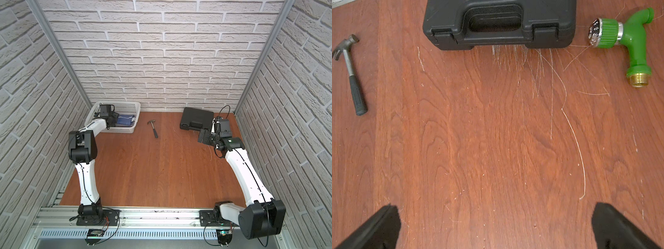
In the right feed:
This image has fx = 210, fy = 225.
[INFO] gripper line to the green hose nozzle at (x=622, y=41), vertical (wrist cam): up by 2.8 cm
[INFO] required lateral move for the green hose nozzle at (x=622, y=41): right
[INFO] the green hose nozzle at (x=622, y=41) forward offset from the fingertips along the approach axis: 23.7 cm
